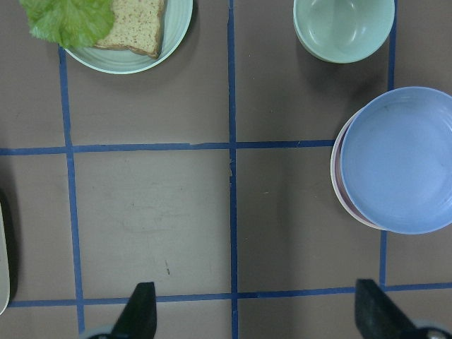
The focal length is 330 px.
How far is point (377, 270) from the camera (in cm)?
53.2
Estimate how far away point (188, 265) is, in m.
0.514
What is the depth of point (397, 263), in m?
0.532
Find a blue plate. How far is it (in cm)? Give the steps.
Pixel: (396, 152)
Edges: (396, 90), (396, 232)
Span in the image = 232 − 90 = 142 px
Physical span ≈ 20.7 cm
Distance = focal length × physical span ÷ span in the image = 330 × 20.7 ÷ 142 = 48.1 cm
